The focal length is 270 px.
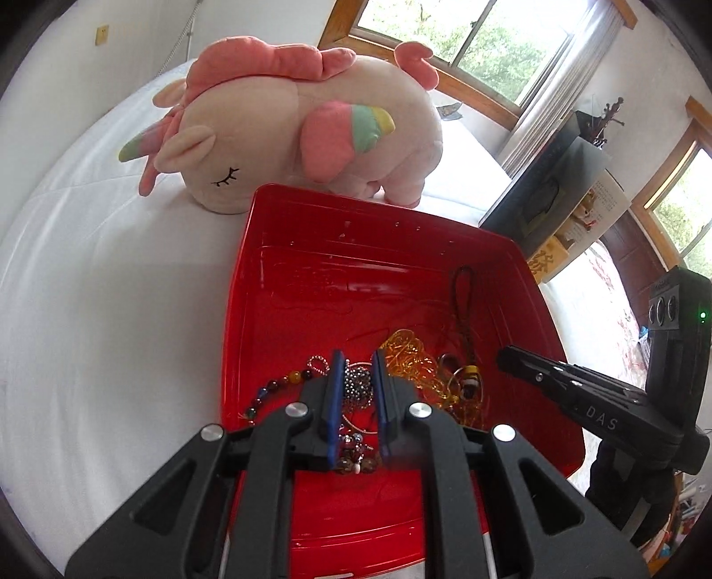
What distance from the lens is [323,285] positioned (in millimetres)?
224

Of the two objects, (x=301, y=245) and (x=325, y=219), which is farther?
(x=301, y=245)

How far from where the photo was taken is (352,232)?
222 millimetres

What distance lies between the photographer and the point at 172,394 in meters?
0.14

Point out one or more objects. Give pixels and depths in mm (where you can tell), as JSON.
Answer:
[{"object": "silver ball chain", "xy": [356, 392]}, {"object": "red tray", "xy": [275, 250], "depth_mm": 224}, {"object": "bed", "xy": [102, 312]}, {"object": "matt plush cloth unicorn", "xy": [289, 120], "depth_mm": 163}]

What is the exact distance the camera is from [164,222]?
201 mm

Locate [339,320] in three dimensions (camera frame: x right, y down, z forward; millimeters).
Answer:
(-14, 21, 212)

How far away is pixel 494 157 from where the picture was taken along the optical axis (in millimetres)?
1748

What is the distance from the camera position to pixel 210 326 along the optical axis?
173mm

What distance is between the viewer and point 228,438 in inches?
2.50

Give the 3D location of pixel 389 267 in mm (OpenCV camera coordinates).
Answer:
(31, -24, 258)

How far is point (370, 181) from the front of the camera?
273mm

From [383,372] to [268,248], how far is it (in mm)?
163

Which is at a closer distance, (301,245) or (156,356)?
(156,356)

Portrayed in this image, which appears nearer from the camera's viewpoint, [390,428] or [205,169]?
[390,428]

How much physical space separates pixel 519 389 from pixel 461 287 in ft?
0.41

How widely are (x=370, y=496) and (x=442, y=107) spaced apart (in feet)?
1.27

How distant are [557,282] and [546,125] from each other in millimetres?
1843
